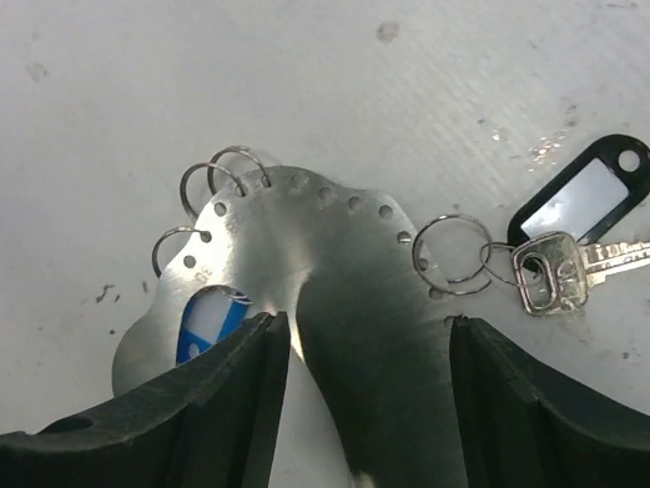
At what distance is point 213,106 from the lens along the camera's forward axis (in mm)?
184

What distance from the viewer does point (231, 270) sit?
0.176m

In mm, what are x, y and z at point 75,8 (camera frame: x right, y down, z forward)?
(-86, -82, 198)

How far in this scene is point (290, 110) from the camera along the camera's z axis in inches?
6.95

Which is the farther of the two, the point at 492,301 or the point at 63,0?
the point at 63,0

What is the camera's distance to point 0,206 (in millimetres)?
207

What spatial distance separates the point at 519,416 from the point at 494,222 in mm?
85

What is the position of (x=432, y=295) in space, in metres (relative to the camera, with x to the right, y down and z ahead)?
(0.033, 0.016, 0.163)

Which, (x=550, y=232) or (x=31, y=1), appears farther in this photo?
(x=31, y=1)

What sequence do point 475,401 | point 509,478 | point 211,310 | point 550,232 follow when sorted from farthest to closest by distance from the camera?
point 211,310, point 550,232, point 475,401, point 509,478

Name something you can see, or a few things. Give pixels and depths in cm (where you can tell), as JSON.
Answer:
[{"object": "flat silver metal plate", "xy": [333, 231], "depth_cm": 17.2}, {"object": "table", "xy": [40, 63], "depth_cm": 20.2}, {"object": "silver key", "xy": [589, 260], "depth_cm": 15.1}, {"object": "blue tag", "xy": [208, 320], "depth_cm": 17.8}, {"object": "split ring", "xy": [452, 252]}, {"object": "black tag", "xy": [583, 196], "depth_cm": 15.2}]

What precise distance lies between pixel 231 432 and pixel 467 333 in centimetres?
6.2

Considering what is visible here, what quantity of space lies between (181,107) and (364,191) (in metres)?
0.069

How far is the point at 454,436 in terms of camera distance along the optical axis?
16.1 centimetres

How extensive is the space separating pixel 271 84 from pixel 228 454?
0.120m

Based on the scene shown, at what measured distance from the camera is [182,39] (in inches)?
7.36

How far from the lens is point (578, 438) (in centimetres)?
6.1

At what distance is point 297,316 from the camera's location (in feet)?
0.571
